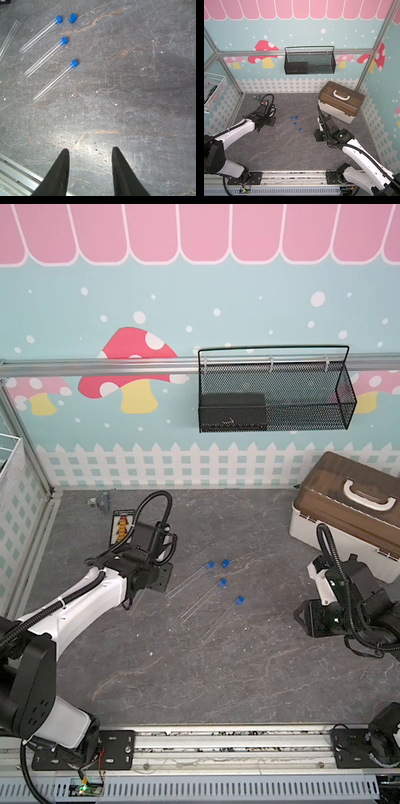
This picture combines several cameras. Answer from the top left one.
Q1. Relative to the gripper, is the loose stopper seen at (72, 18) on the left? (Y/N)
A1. Y.

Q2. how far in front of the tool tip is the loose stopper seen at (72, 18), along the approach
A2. 28.7 centimeters.

